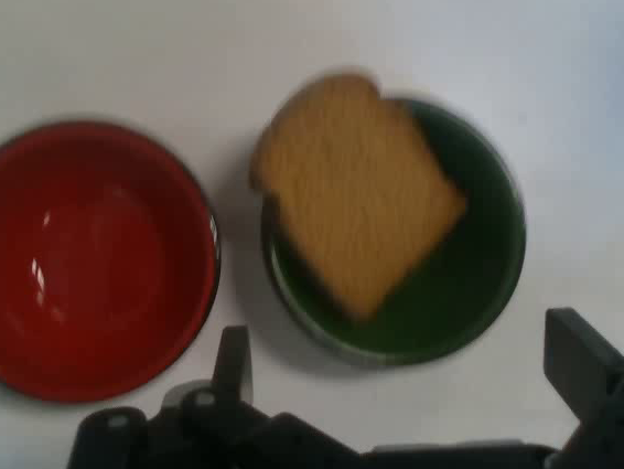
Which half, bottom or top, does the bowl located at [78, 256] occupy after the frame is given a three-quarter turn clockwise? bottom
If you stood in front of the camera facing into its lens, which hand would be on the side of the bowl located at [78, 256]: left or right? right
